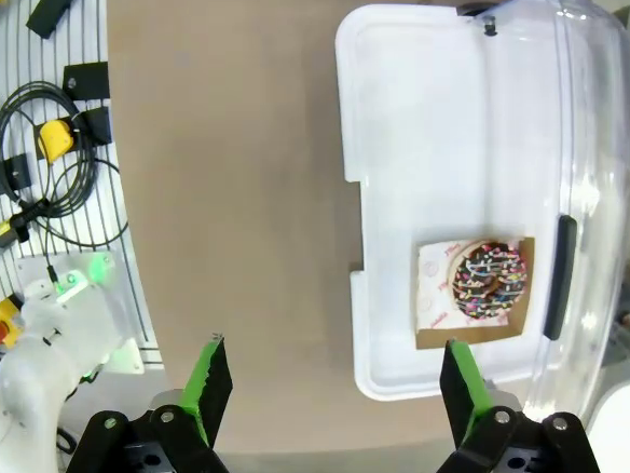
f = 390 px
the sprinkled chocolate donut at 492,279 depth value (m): 0.39
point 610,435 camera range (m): 0.47
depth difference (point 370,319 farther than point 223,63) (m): 0.06
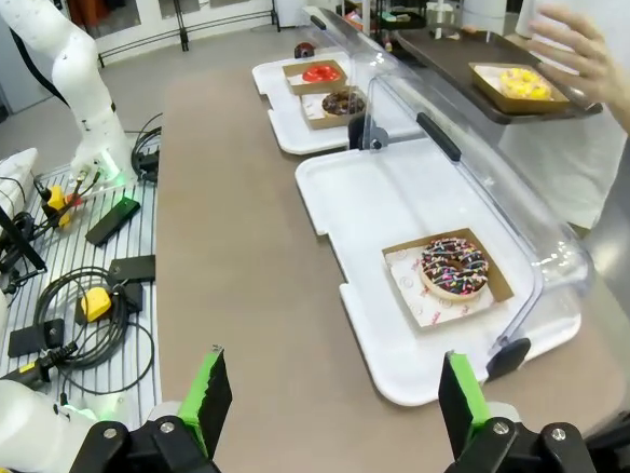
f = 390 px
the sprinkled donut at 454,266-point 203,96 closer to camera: sprinkled donut at 454,266
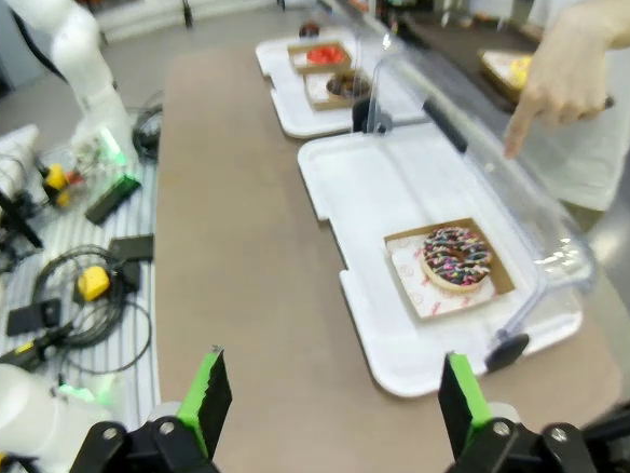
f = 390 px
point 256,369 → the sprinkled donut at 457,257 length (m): 0.28
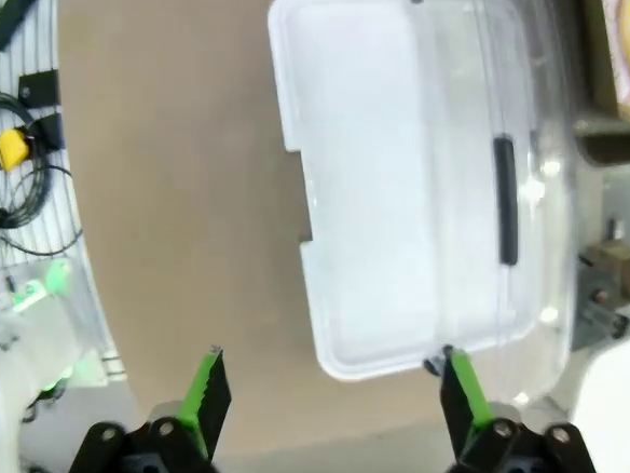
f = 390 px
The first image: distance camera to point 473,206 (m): 0.39
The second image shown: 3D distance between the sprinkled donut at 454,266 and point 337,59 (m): 0.69
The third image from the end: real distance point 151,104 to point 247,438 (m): 2.71
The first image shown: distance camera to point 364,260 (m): 0.39
